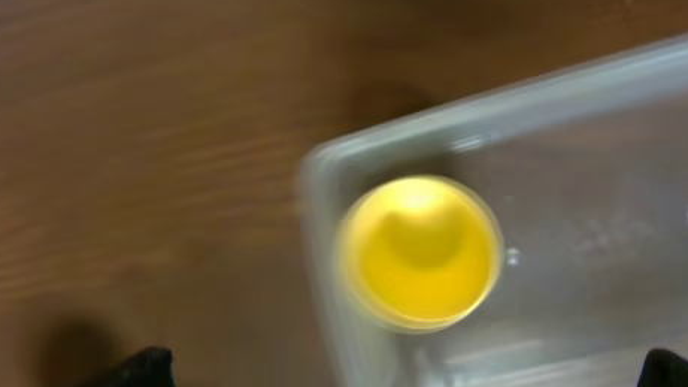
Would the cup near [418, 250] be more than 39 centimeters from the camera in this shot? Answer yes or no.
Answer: no
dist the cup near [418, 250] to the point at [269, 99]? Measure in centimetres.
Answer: ~15.7 centimeters
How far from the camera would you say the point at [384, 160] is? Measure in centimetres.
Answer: ~33.2 centimeters
